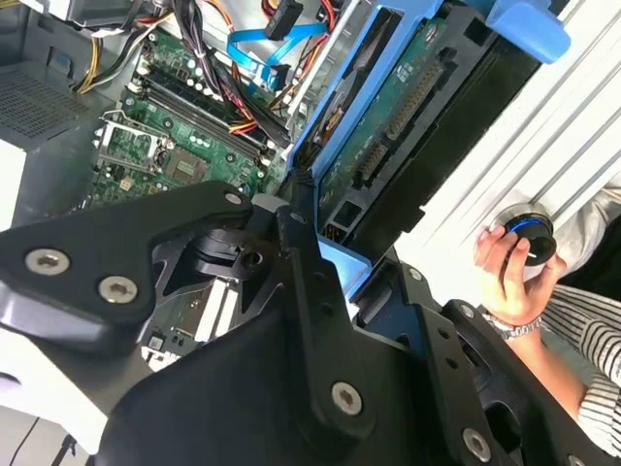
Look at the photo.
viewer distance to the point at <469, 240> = 19.8 inches
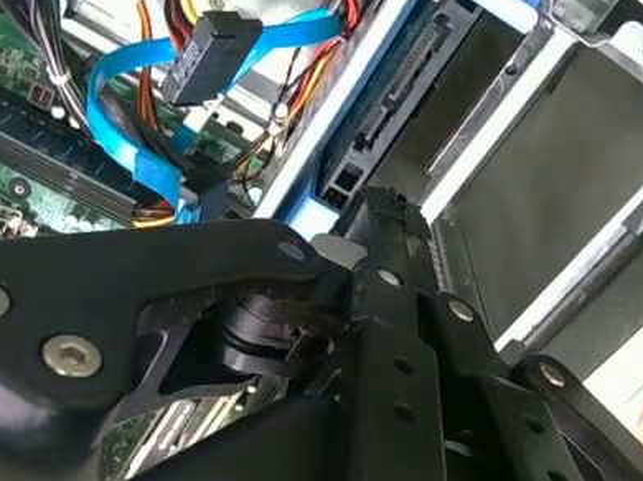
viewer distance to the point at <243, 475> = 2.8 inches
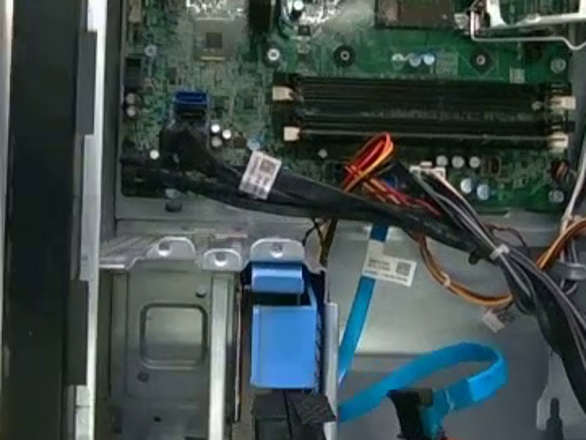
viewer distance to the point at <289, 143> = 13.6 inches
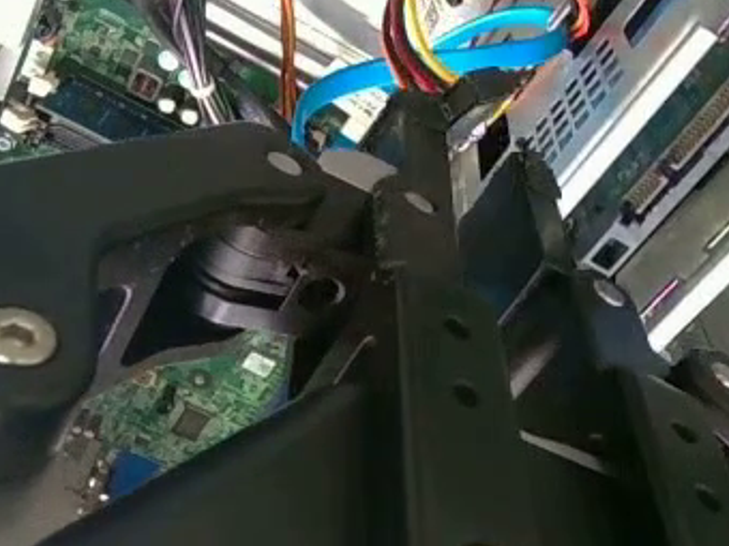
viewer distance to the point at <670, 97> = 7.2 inches
